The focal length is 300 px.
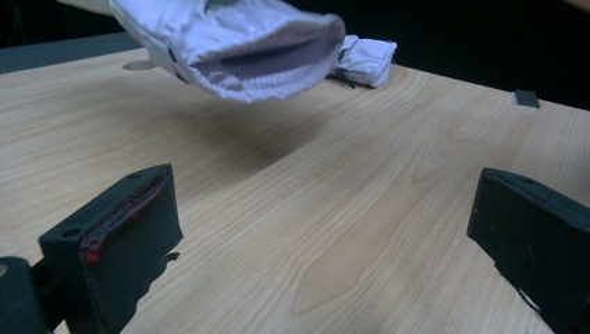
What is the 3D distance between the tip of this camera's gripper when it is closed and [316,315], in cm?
6.2

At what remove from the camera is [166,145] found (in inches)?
9.70

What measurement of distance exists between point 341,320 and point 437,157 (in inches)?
6.35

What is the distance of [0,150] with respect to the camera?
23.5cm

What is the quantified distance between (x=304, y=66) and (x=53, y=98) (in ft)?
0.958

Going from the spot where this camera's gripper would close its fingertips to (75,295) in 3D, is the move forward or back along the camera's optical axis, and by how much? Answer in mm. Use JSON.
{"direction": "back", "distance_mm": 53}

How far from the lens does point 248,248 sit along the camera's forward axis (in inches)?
6.45

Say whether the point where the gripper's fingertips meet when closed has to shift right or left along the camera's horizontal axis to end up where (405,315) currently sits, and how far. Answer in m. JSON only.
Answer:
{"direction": "right", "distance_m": 0.040}

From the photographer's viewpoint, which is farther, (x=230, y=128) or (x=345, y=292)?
(x=230, y=128)

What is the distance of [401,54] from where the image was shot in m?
0.465

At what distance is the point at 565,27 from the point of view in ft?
1.109

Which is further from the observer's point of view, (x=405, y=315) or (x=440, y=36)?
(x=440, y=36)

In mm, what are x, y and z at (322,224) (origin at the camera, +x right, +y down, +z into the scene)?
(16, 34, 179)

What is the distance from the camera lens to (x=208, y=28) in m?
0.169

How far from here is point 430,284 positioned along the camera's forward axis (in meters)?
0.148

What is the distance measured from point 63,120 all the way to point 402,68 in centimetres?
40.1

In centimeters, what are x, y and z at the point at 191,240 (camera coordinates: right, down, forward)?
(-5.8, 4.0, 16.7)

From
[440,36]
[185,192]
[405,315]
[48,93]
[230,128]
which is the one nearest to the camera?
[405,315]

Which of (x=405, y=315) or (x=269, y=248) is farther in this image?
(x=269, y=248)

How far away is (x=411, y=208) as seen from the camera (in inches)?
7.60

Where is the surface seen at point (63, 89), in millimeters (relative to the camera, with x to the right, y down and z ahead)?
(-262, -88, 339)

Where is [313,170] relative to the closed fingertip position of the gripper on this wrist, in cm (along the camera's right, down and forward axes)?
(0.4, -0.5, 11.1)

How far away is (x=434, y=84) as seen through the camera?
369mm

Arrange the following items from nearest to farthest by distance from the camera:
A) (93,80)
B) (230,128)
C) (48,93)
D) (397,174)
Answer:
(397,174) → (230,128) → (48,93) → (93,80)

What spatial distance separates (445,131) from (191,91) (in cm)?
27.0

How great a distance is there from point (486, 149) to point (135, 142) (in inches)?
11.51

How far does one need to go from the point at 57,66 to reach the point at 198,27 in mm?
369
